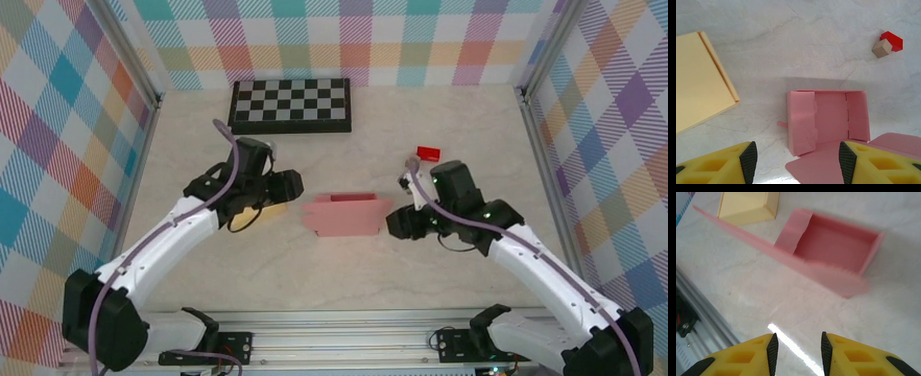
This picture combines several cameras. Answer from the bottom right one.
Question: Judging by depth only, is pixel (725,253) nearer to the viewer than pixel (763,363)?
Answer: No

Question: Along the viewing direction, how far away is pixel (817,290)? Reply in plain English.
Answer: It's 26.9 cm away.

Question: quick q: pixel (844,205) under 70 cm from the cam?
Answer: Yes

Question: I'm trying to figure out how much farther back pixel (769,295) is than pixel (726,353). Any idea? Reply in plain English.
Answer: Roughly 24.5 cm.

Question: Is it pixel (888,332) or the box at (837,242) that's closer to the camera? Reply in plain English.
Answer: That's pixel (888,332).

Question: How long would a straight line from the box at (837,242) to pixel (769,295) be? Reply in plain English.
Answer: That's roughly 16.7 cm.

